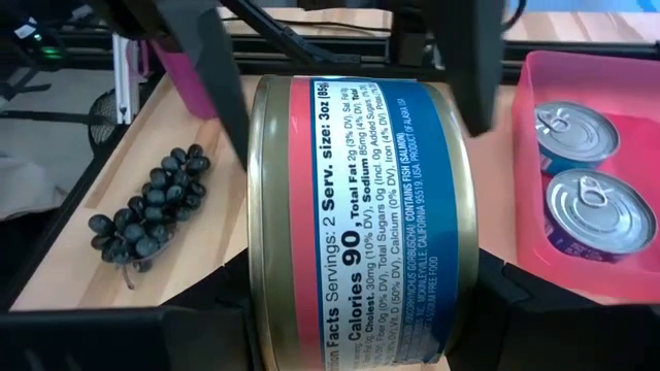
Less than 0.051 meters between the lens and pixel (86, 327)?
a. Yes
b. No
a
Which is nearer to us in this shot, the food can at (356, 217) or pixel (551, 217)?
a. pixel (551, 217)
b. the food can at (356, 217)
b
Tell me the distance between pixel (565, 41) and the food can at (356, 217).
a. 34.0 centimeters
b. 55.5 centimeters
b
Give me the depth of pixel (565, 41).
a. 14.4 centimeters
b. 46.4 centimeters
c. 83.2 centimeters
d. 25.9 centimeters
b
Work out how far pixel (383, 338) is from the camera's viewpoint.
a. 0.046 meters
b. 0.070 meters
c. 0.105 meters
b
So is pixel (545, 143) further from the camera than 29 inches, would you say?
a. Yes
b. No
b
